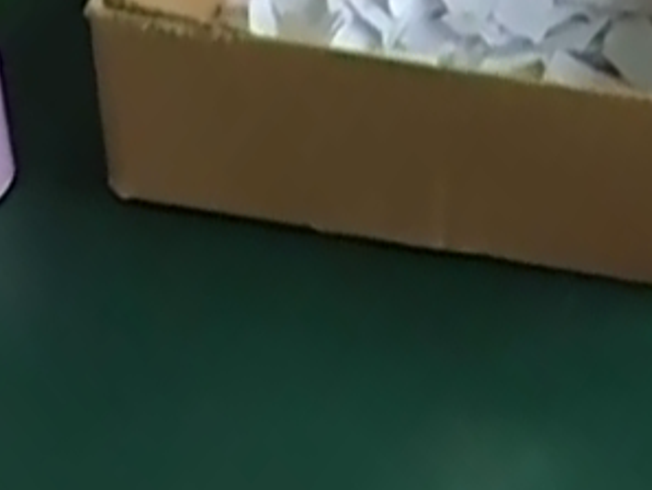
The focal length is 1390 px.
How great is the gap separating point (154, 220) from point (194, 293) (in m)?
0.027

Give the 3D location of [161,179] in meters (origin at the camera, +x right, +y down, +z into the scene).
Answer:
(-0.053, -0.021, 0.450)

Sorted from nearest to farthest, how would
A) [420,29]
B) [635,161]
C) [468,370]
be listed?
[635,161], [468,370], [420,29]

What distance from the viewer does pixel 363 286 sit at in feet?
1.455

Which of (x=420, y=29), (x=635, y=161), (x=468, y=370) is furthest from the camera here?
(x=420, y=29)

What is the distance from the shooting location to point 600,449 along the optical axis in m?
0.415

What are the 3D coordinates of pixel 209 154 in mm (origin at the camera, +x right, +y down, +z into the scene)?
(-36, -28, 439)

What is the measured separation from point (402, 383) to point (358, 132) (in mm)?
84

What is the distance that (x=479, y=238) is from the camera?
42.7cm

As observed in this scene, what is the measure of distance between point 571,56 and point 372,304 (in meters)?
0.122

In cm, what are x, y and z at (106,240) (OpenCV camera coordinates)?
(-7.2, -0.1, 46.4)

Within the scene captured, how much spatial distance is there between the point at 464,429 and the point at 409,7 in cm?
16.1

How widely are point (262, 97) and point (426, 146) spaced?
52 mm

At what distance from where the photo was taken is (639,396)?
409mm

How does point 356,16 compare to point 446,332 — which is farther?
point 356,16

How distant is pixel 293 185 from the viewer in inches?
17.26

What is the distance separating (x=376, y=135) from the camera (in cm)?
41.1

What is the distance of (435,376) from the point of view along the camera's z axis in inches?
17.17

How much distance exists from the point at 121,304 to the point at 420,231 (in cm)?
10.5

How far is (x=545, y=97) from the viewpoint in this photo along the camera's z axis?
14.94 inches

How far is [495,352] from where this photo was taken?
427mm

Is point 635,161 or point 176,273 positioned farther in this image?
point 176,273

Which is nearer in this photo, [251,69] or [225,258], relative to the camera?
[251,69]
